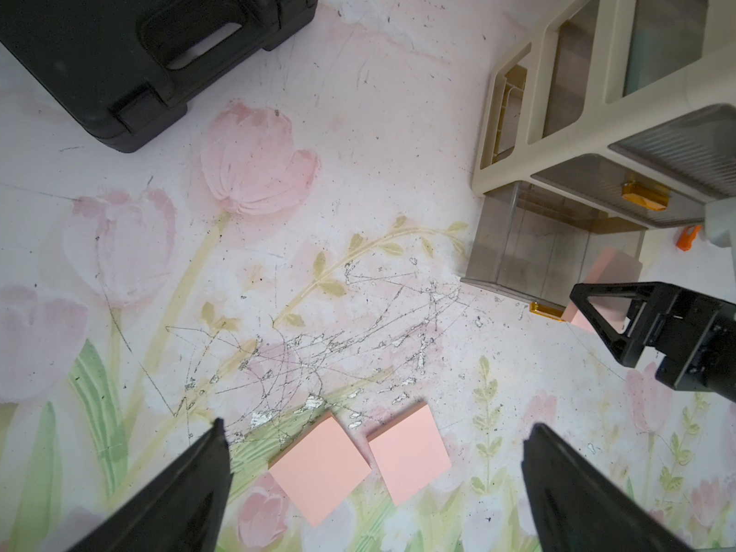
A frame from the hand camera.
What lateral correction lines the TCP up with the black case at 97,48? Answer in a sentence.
Seen from the wrist camera, the black case at 97,48 is offset from the fingertips by 19.9 centimetres left.

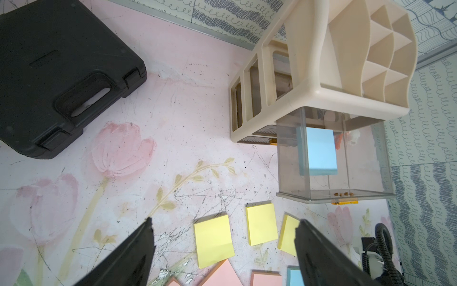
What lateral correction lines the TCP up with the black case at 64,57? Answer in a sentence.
Seen from the wrist camera, the black case at 64,57 is offset from the fingertips by 26.8 centimetres left.

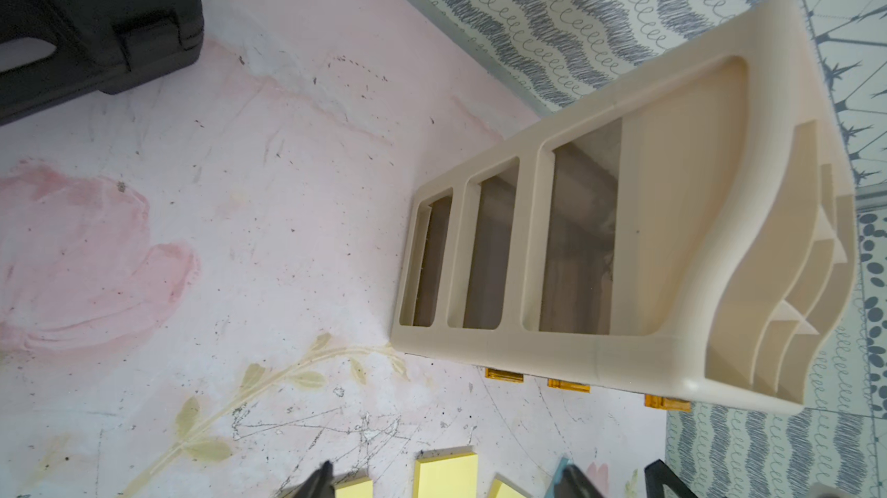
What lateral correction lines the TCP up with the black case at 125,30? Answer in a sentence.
Seen from the wrist camera, the black case at 125,30 is offset from the fingertips by 17.6 centimetres left.

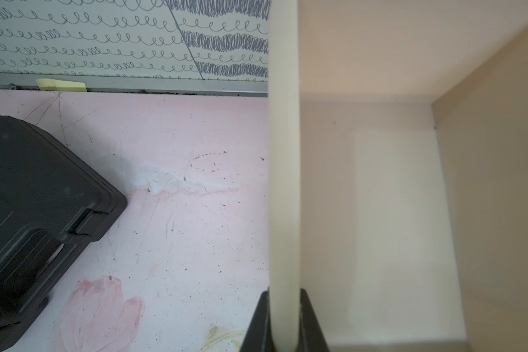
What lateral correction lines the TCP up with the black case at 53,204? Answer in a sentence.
Seen from the wrist camera, the black case at 53,204 is offset from the fingertips by 28.2 centimetres left.

